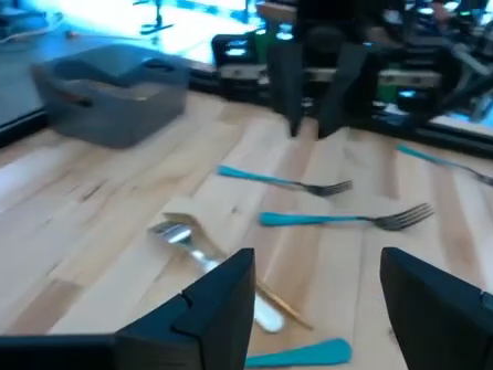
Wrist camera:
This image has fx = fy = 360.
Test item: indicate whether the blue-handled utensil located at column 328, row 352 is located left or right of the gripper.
Right!
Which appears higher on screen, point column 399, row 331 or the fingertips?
The fingertips are higher in the photo.
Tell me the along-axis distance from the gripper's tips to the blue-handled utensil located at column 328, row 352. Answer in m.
The blue-handled utensil located at column 328, row 352: 0.122 metres.
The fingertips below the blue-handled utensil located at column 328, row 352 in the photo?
No.
